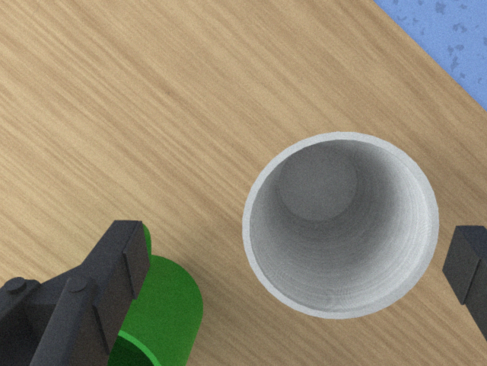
[INFO] gap fingertips the cup at <340, 225> (cm): 12
[INFO] offset from gripper axis to the mug at <160, 317> (cm): left: 7 / down: 9
[INFO] vertical aim offset for the surface at <262, 349>, gripper frame (cm): down: 16
